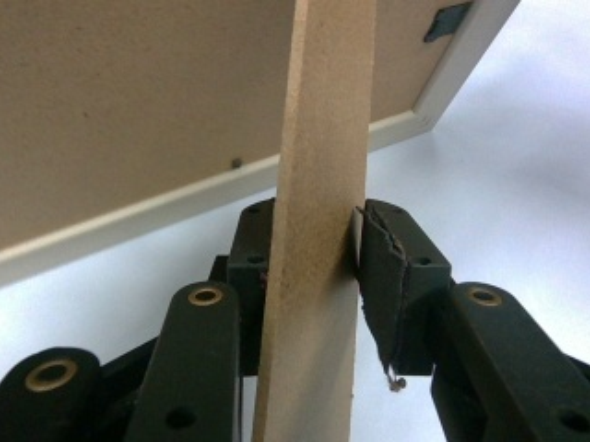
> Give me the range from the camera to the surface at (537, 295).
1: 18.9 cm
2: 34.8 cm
1
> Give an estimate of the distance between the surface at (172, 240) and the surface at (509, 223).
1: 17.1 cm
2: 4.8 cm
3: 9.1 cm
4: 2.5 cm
1
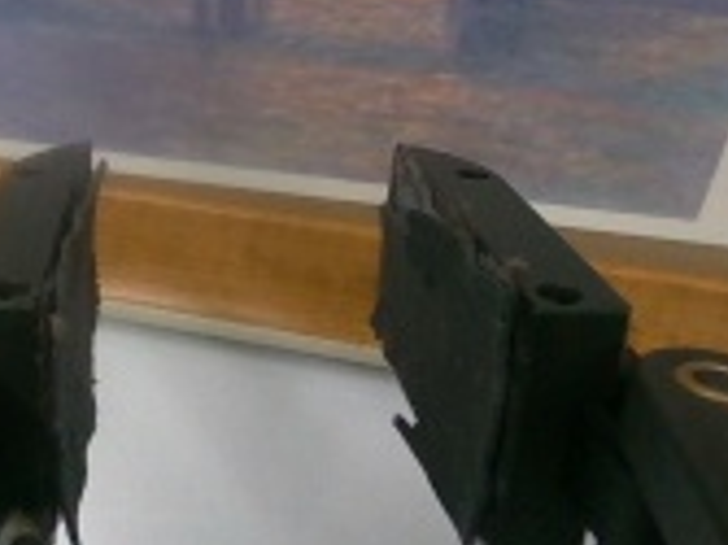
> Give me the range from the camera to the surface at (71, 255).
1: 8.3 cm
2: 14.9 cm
1
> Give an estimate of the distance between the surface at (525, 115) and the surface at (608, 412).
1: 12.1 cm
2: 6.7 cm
1
